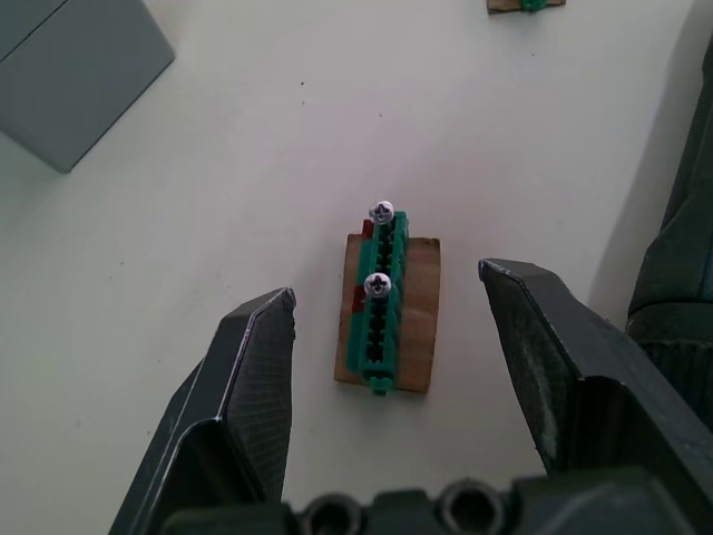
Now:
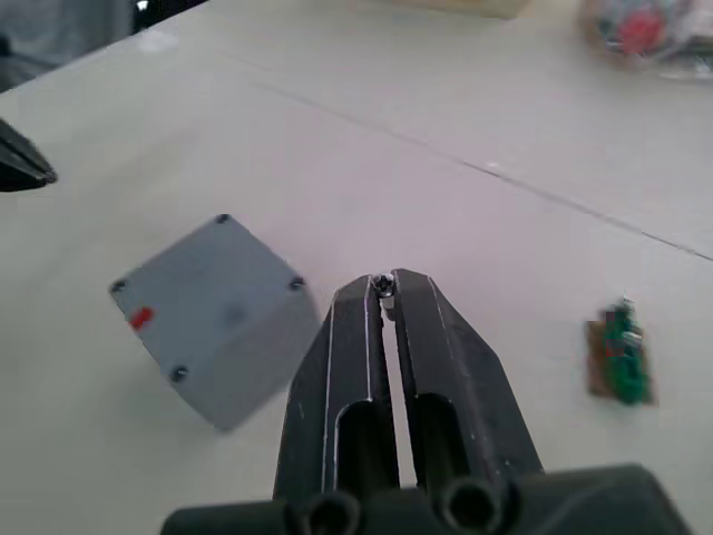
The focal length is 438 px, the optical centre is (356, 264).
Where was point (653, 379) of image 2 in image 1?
out of view
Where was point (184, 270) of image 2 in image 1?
out of view
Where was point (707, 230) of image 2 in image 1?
out of view
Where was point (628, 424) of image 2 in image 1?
[622, 24]
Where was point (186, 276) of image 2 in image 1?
out of view
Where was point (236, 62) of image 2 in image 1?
out of view
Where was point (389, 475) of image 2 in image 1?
on the gripper
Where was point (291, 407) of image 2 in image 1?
on the gripper
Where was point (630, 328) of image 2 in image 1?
out of view
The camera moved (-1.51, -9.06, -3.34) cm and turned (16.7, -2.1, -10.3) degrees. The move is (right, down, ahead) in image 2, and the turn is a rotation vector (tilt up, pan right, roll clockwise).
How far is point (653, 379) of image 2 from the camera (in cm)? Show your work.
In image 1: out of view, so can't triangulate
Estimated depth ~ 20.4 cm
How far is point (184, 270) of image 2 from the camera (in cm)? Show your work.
In image 1: out of view, so can't triangulate
Estimated depth ~ 19.3 cm
